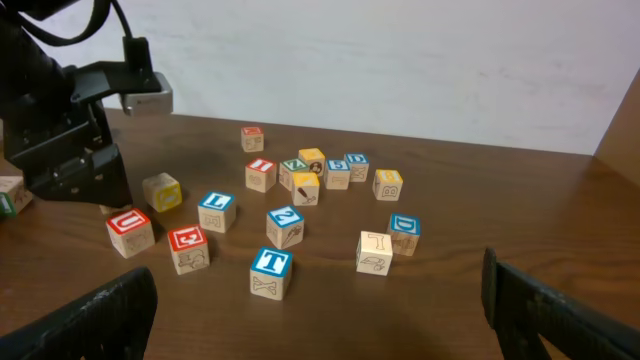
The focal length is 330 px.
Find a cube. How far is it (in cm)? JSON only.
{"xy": [270, 273], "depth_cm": 27.2}
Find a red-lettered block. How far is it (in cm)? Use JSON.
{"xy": [130, 229], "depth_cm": 29.8}
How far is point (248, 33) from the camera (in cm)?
53.9
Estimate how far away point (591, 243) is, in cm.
40.5
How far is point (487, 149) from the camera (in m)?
0.626
